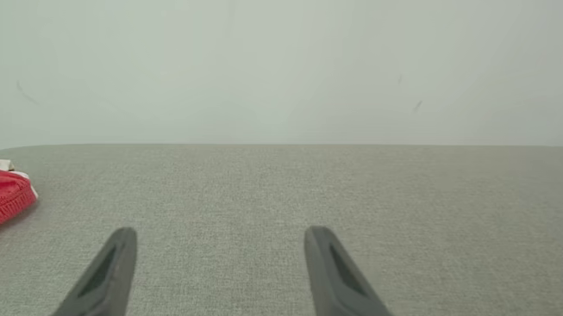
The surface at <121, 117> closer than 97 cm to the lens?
Yep.
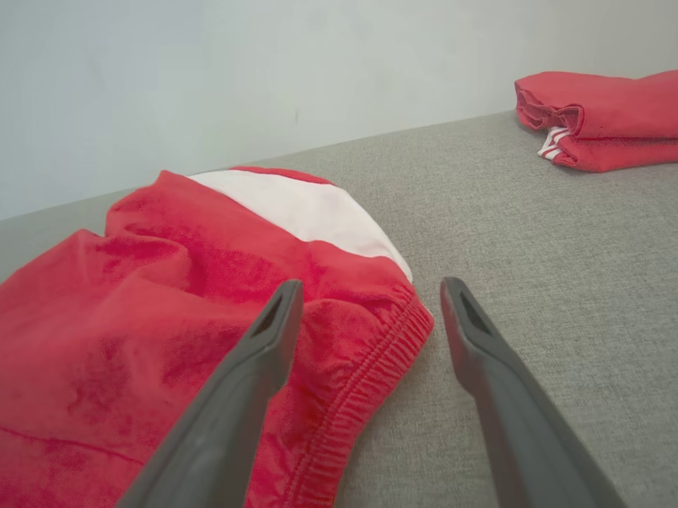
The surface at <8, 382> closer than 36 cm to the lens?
Yep.
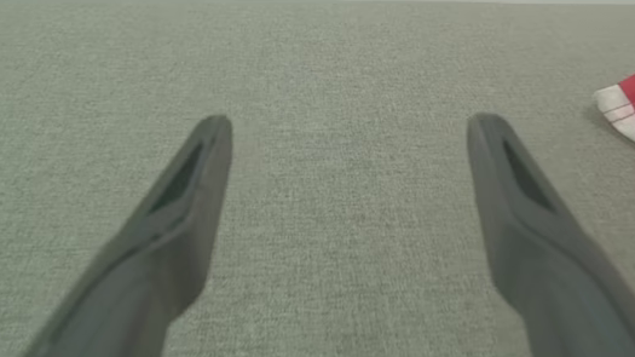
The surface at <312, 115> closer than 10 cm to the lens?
Nope.
